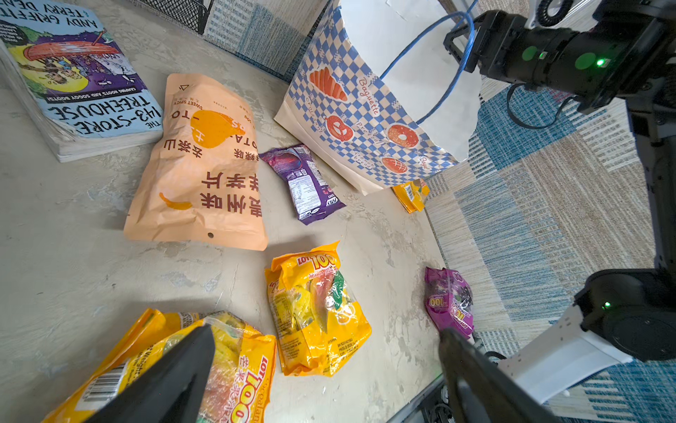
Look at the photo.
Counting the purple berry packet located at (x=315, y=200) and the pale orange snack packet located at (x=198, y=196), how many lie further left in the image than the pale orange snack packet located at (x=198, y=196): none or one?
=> None.
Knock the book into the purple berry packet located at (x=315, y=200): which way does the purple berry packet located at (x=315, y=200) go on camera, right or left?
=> Right.
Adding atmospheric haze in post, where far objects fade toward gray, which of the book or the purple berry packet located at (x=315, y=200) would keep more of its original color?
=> The book.
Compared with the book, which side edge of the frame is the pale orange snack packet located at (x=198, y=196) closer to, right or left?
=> Right.
